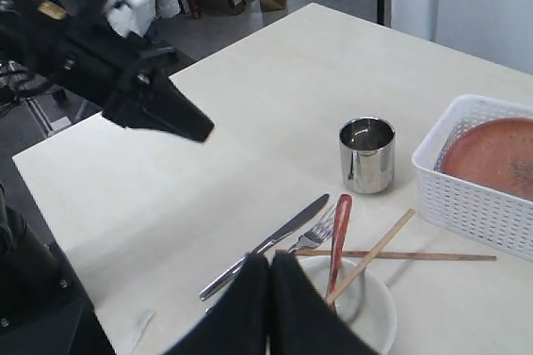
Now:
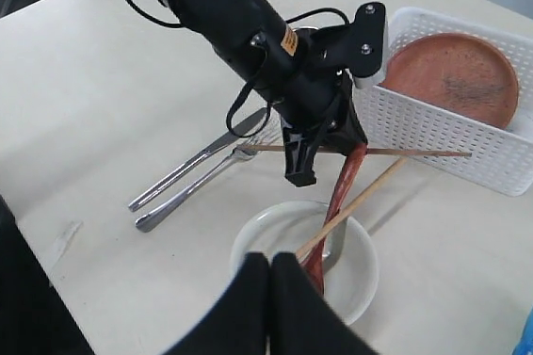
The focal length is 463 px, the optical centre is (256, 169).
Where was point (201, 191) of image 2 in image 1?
hidden
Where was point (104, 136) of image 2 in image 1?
[176, 225]
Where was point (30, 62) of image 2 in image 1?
[110, 158]
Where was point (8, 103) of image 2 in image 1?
[91, 196]
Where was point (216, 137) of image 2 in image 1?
[281, 225]
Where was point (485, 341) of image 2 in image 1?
out of view
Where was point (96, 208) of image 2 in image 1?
[168, 297]
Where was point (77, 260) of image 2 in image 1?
[151, 350]
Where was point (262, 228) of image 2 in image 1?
hidden
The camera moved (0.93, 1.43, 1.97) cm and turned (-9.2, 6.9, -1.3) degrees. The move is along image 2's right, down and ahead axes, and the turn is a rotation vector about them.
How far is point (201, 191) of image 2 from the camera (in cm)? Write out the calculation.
Same point in image 1: hidden, so can't triangulate
Estimated depth ≈ 52.5 cm
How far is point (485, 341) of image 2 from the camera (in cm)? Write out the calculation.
Same point in image 1: out of view, so can't triangulate
Estimated depth ≈ 40.3 cm
